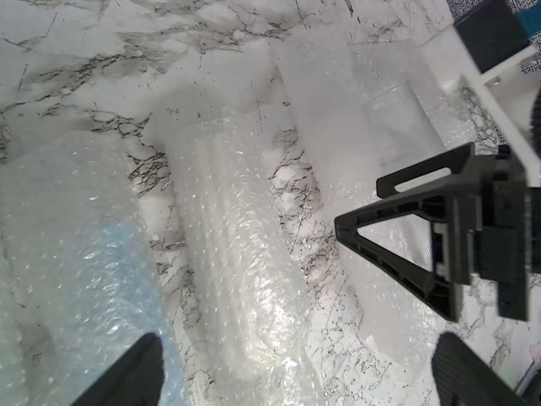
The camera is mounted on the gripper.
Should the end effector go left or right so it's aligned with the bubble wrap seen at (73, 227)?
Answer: left
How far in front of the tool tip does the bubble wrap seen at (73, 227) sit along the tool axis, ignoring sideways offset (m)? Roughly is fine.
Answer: 0.09m
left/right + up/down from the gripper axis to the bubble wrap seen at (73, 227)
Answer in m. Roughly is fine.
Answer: left: 0.13m, down: 0.03m
